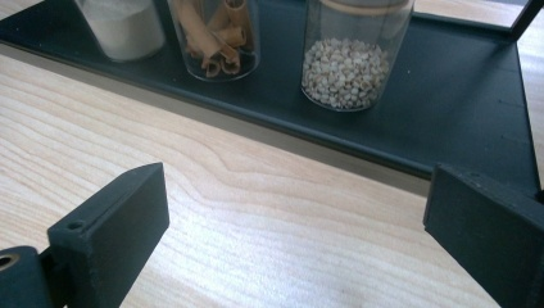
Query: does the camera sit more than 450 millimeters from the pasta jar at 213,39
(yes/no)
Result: no
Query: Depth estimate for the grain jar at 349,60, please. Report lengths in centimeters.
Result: 17.3 centimeters
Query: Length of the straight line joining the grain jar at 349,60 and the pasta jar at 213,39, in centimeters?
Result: 9.8 centimeters
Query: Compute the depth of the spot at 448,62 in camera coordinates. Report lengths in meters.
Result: 0.237 meters
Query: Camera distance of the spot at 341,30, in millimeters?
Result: 161 millimeters
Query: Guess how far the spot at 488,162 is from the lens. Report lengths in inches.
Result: 6.8 inches
